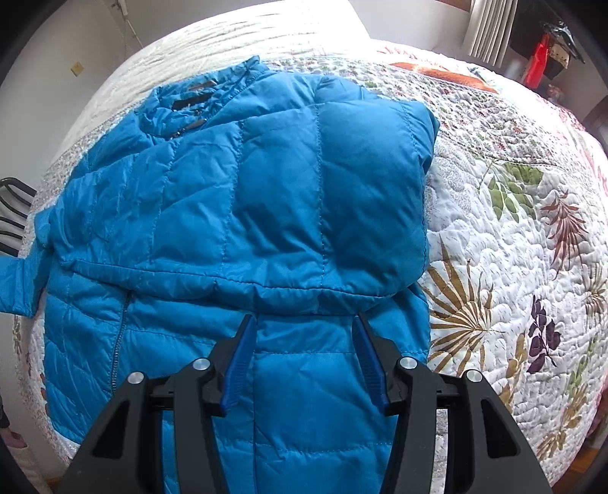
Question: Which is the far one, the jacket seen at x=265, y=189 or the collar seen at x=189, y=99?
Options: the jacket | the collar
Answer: the collar

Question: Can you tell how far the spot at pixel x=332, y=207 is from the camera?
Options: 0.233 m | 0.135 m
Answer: 0.135 m

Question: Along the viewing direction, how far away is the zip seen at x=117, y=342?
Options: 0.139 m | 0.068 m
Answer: 0.139 m

